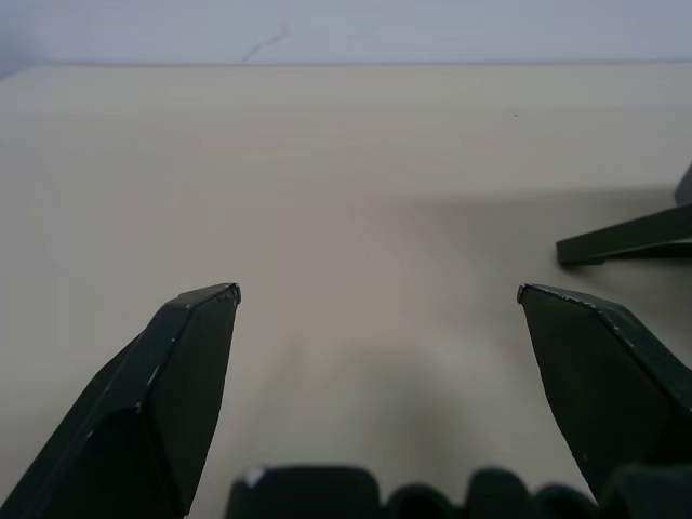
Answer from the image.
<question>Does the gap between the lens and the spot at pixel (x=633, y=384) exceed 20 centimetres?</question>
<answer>No</answer>
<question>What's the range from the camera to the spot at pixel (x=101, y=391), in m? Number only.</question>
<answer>0.060</answer>
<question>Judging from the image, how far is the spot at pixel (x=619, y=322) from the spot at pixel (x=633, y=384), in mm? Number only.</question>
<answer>11</answer>
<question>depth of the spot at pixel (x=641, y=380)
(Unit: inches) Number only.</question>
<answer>2.5</answer>
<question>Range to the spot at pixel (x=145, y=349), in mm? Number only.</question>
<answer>65</answer>
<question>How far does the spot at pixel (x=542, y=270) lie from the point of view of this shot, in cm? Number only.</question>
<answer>19.3</answer>
